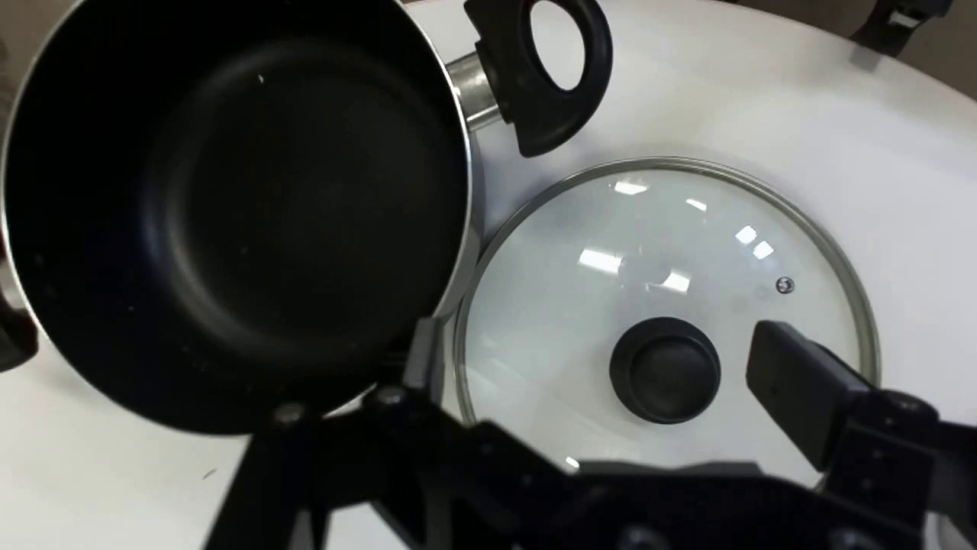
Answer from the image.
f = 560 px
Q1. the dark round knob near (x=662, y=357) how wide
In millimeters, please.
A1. ~58 mm

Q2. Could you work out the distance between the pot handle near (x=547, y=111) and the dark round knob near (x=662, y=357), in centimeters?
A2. ~14.7 cm

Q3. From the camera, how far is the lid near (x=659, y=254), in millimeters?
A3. ~355 mm

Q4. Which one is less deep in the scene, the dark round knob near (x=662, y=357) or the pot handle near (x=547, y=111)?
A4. the pot handle

